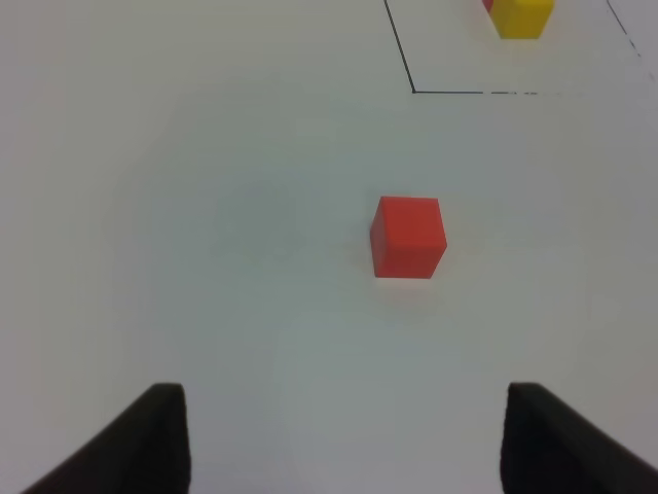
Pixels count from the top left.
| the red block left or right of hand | Right. |
